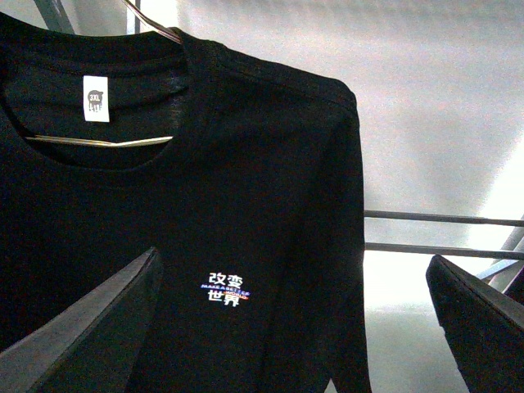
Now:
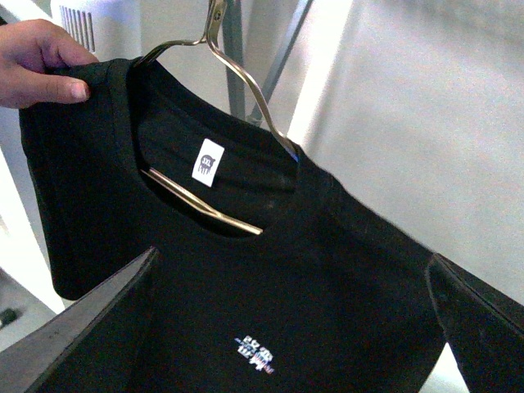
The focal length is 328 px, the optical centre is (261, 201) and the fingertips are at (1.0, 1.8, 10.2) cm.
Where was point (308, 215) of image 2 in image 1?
[204, 85]
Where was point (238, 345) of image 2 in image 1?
[207, 291]
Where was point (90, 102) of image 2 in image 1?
out of view
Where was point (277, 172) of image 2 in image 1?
[165, 75]
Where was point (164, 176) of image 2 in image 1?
[56, 134]
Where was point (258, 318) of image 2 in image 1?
[209, 244]
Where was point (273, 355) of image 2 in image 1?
[241, 276]
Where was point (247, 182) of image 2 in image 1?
[142, 99]
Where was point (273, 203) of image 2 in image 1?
[175, 109]
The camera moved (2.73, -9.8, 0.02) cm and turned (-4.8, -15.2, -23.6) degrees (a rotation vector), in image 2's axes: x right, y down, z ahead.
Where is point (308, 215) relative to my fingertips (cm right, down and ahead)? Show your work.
Same point in image 1: (204, 85)
Lens distortion: small
With the camera's turn undone = (204, 85) rotated by (4.8, 15.2, 23.6) degrees = (348, 57)
Shift in y = 57 - 215 = -158 px
Pixels from centre = 57 - 201 = -144 px
Depth = (focal length × move down - pixels from centre × move ahead) / shift = (328 × (-9.8) - (-144) × 0.02) / (-158) = (-3214.4 - (-2.88)) / (-158) = -3211.52 / (-158) = 20.3 cm
Right of the camera = (x - centre x) × depth / focal length = (308 - 261) × 20.3 / 328 = 2.9 cm
Down from the camera = (y - centre y) × depth / focal length = (215 - 201) × 20.3 / 328 = 0.9 cm
Offset = (right, down, depth) - fingertips = (2.9, 0.9, 20.3) - (1.0, 1.8, 10.2) = (1.9, -0.9, 10.1) cm
Between the fingers? no
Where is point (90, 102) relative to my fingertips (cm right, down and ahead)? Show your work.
Same point in image 1: out of view, so can't triangulate
Depth by eye ≈ 27.3 cm
Right of the camera ≈ -14.4 cm
Down from the camera ≈ -8.3 cm
Offset = (right, down, depth) - fingertips = (-14.4, -8.3, 27.3) - (1.0, 1.8, 10.2) = (-15.4, -10.1, 17.1) cm
Between the fingers? no
